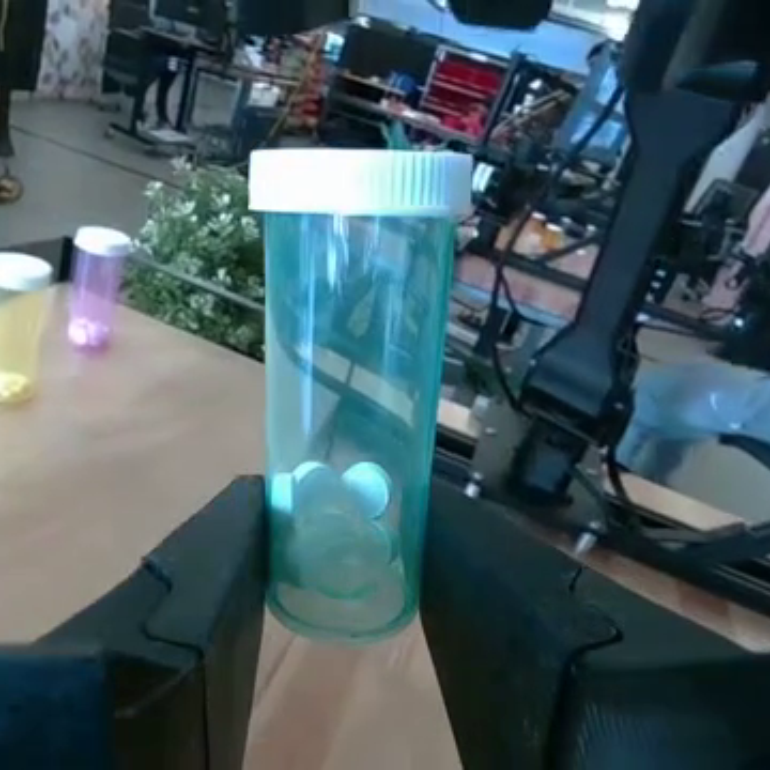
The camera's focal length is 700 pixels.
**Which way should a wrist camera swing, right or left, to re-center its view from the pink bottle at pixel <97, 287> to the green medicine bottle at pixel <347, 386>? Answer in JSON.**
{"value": "right"}

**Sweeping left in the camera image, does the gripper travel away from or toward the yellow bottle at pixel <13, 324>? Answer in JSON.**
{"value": "toward"}

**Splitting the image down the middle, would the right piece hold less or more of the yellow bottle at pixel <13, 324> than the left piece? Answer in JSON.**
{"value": "less"}

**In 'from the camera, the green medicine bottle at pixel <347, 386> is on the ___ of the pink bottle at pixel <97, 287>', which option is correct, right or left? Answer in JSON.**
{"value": "right"}

